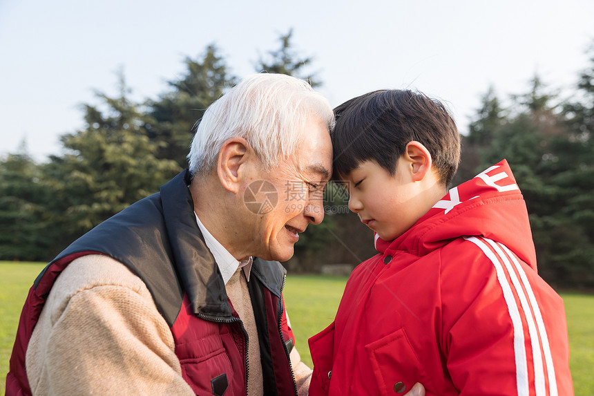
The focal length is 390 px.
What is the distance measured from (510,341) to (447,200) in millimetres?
629

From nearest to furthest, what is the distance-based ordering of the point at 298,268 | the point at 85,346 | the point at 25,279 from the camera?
the point at 85,346 < the point at 25,279 < the point at 298,268

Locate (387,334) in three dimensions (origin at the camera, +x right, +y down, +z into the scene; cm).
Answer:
(33, 49, 142)

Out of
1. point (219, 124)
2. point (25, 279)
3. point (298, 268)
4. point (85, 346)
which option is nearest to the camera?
point (85, 346)

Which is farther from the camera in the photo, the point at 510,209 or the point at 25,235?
the point at 25,235

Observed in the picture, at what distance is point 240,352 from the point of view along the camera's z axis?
5.42 ft

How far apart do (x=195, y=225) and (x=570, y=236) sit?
21.5m

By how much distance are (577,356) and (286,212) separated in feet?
20.7

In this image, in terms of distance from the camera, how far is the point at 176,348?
134 centimetres

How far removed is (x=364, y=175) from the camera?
6.13ft

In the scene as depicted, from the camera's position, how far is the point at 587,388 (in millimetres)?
4613

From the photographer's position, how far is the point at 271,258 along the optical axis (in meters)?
1.98

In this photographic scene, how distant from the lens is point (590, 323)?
29.3 ft

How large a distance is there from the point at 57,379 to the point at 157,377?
269mm

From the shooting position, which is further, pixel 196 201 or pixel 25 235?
pixel 25 235

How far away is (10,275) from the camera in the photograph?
1237cm

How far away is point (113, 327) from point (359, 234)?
1719cm

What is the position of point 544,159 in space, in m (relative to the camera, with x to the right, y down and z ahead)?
(12.73, -1.99, 20.22)

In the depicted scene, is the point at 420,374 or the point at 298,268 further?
the point at 298,268

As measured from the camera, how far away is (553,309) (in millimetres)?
1261

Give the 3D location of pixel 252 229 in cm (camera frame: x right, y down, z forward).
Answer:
(-21, 15, 185)

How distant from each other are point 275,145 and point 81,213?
22981 mm

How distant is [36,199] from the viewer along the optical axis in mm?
25250
